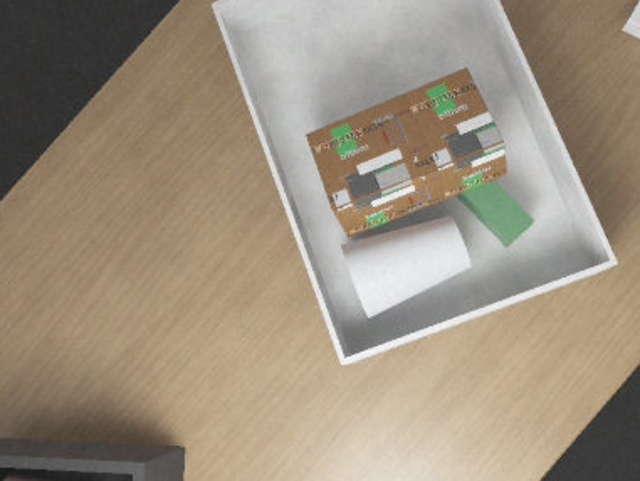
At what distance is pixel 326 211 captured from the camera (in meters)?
0.809

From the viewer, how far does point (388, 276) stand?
0.722 m

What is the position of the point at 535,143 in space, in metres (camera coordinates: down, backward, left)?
(-0.098, -0.792, -0.217)

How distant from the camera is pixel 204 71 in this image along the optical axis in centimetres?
85.2

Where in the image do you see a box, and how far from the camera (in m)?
[409, 152], 0.709 m

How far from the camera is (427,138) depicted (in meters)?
0.710

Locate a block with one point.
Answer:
(498, 211)

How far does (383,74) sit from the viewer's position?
2.696 ft

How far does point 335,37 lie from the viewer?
0.834 metres

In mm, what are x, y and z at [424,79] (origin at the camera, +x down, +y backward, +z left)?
(-168, -816, -109)

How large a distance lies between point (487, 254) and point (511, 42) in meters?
0.206

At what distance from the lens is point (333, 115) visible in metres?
0.823

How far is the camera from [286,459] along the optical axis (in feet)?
2.569
